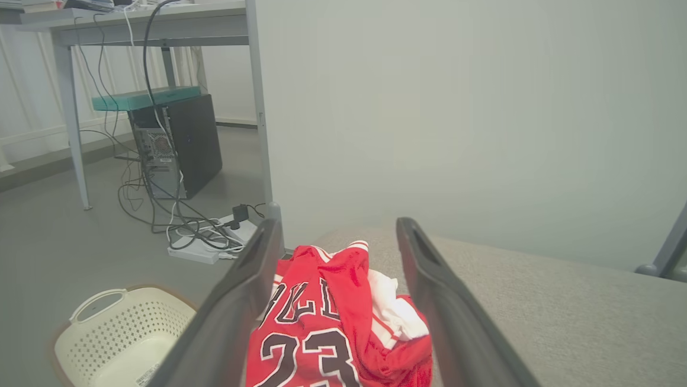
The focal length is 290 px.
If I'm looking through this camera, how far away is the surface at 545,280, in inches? 14.9 in.
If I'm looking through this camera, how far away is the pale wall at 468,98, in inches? 24.8 in.
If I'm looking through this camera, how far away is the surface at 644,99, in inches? 20.8 in.
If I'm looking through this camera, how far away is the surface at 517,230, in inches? 27.3 in.
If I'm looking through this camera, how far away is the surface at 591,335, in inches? 11.2 in.
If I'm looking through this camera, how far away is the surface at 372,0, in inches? 24.3 in.
